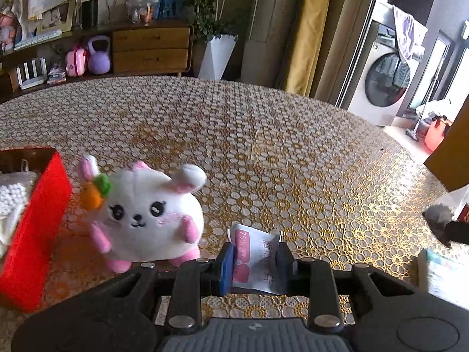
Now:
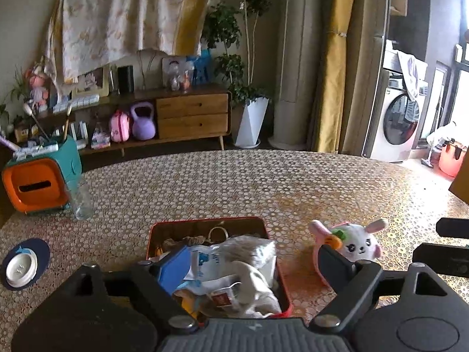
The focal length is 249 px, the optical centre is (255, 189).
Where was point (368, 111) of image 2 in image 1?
[348, 61]
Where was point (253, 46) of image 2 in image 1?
out of view
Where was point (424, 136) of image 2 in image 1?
[413, 105]
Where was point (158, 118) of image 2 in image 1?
[113, 52]
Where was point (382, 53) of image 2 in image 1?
[373, 1]
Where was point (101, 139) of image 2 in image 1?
[57, 74]
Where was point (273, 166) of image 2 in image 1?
[167, 92]
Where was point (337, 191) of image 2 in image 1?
[232, 129]
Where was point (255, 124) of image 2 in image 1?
[218, 63]
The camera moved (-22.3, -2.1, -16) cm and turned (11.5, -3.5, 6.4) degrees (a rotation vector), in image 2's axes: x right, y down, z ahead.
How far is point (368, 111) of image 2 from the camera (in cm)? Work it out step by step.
In image 1: (348, 61)
Lens distortion: too large to triangulate
Depth ≈ 155.8 cm
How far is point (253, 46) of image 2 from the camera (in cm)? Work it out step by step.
In image 1: out of view, so can't triangulate
Depth ≈ 161.3 cm
